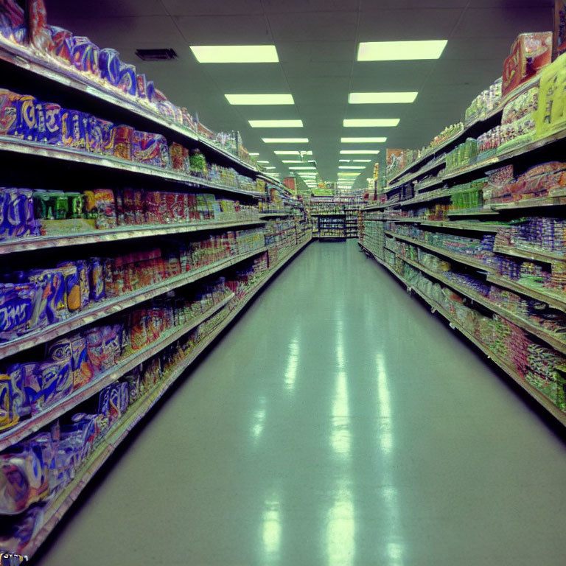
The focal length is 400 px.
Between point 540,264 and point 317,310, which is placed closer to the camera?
point 540,264

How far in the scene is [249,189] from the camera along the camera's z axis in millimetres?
5699

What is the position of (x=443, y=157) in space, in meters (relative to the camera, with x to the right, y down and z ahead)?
(1.81, -1.42, 4.46)

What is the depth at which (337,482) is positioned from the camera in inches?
71.7

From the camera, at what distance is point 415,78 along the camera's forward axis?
6.24m

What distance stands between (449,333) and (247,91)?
5.30m

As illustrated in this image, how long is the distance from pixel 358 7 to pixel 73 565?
5044 mm

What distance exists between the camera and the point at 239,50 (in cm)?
526

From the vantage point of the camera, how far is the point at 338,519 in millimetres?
1595

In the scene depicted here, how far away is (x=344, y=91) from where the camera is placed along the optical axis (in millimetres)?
6852

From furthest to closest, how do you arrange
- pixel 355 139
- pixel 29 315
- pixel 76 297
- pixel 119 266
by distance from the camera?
1. pixel 355 139
2. pixel 119 266
3. pixel 76 297
4. pixel 29 315

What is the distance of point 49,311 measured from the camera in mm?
1613

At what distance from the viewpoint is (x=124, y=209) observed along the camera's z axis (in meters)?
2.34

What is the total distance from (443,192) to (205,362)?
9.94ft

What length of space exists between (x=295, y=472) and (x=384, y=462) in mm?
448

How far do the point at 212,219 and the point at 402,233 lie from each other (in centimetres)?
424

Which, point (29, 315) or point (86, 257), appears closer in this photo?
point (29, 315)

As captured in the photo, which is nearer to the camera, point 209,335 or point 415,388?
point 415,388

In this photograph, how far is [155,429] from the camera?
7.63 feet

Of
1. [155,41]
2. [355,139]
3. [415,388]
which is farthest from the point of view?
[355,139]

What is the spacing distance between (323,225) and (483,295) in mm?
16172

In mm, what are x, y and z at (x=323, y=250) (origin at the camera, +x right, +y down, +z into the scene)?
(1470, -1201, 14461)

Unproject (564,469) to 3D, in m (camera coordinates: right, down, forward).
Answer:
(1.32, 0.88, 1.86)
